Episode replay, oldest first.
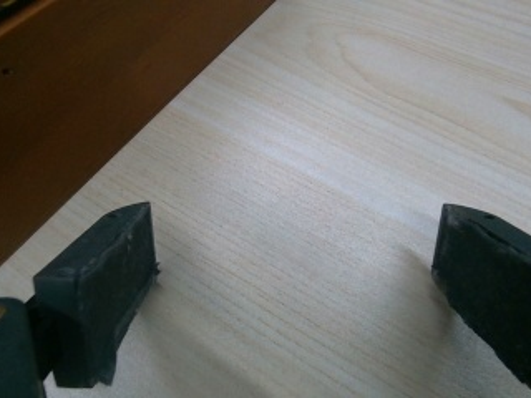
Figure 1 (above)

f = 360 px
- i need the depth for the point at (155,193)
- 115mm
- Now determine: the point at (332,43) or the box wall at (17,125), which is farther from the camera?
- the point at (332,43)
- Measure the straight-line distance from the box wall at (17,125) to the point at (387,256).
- 103mm
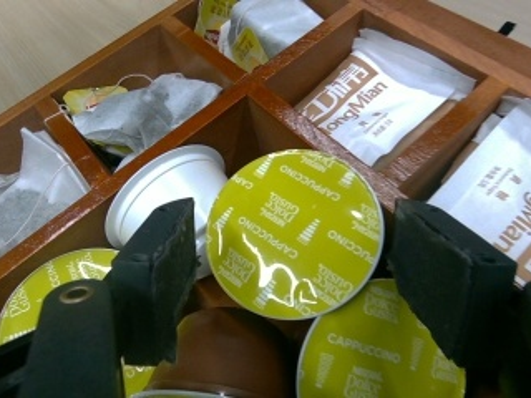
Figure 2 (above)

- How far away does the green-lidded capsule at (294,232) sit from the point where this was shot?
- 105mm
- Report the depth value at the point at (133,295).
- 67mm
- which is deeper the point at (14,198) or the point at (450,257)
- the point at (14,198)
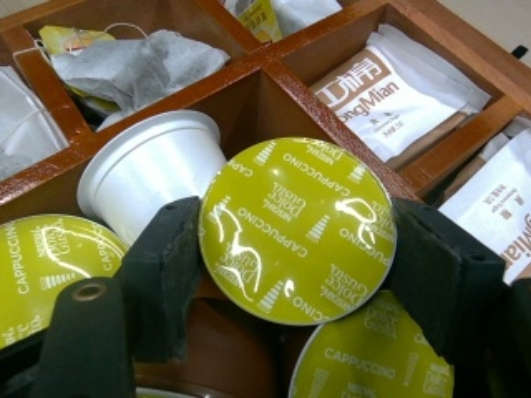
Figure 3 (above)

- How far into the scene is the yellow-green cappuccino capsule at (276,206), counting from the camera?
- 99mm
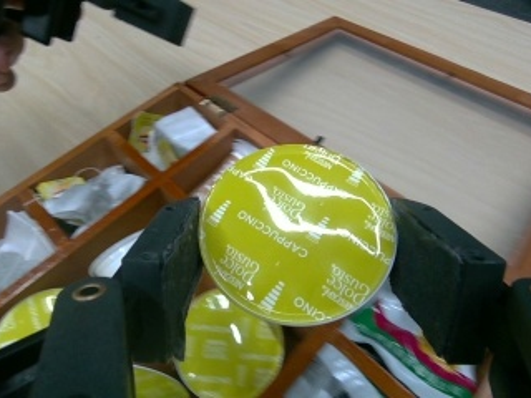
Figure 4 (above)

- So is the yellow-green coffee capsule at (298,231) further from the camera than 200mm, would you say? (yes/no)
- no
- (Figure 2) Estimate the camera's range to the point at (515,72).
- 122mm
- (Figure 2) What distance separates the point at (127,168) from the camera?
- 126mm
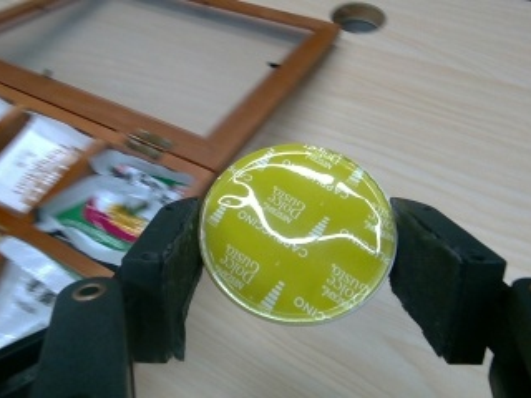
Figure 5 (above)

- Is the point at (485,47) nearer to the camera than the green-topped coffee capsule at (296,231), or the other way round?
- the green-topped coffee capsule at (296,231)
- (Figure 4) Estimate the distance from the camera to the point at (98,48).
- 387mm
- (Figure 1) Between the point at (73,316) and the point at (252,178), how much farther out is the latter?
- 61mm
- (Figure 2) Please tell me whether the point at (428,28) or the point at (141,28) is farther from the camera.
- the point at (141,28)
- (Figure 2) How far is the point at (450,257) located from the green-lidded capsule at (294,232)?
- 45mm
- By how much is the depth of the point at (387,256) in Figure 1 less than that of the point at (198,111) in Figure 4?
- 152mm
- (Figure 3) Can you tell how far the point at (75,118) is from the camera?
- 107mm
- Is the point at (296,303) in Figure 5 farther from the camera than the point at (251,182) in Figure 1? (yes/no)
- no
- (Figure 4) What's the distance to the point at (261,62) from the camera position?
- 297mm
